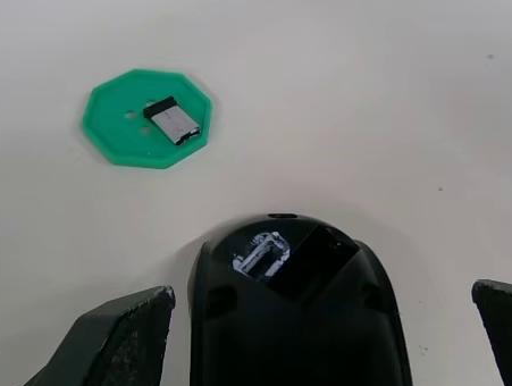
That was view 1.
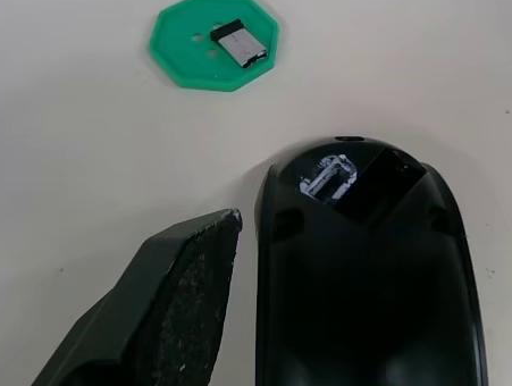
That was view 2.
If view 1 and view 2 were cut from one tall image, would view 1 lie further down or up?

Up

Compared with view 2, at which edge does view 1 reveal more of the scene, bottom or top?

Top

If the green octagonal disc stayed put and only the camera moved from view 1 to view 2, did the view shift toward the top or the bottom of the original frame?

The bottom

